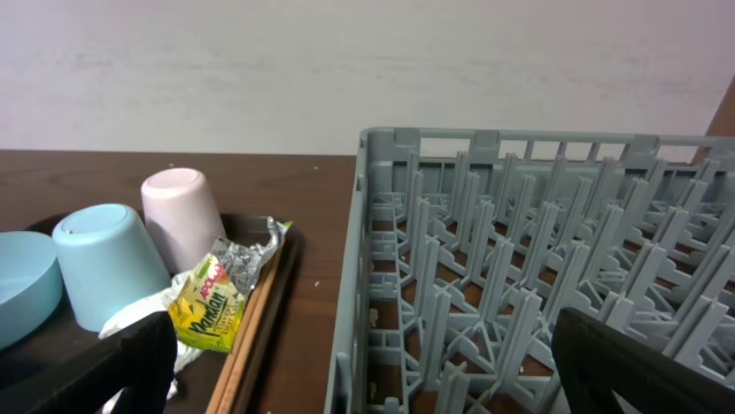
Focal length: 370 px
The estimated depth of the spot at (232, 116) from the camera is 586 mm.
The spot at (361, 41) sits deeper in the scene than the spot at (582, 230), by 152 mm.
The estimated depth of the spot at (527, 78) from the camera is 549 mm.
